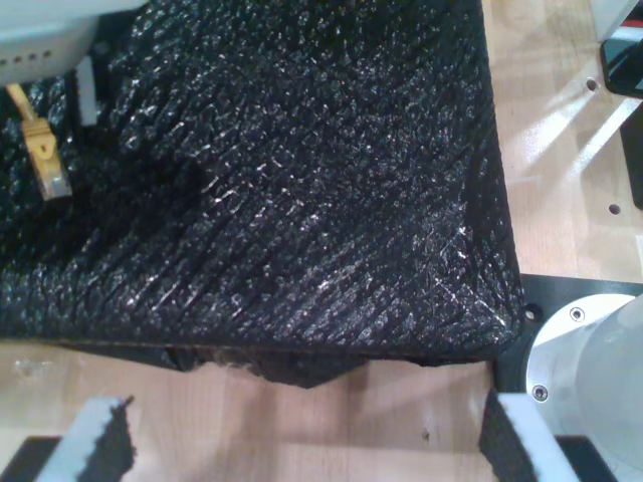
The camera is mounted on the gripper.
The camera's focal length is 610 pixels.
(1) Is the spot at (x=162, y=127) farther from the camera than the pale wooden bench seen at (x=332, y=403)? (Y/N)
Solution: N
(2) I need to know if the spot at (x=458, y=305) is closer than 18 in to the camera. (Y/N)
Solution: Y
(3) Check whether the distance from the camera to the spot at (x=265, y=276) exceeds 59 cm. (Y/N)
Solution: N
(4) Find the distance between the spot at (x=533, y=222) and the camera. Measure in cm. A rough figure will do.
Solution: The spot at (x=533, y=222) sits about 39 cm away.
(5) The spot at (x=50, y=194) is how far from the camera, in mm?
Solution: Looks like 263 mm.
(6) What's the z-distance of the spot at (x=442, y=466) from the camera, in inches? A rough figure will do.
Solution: Approximately 13 in.
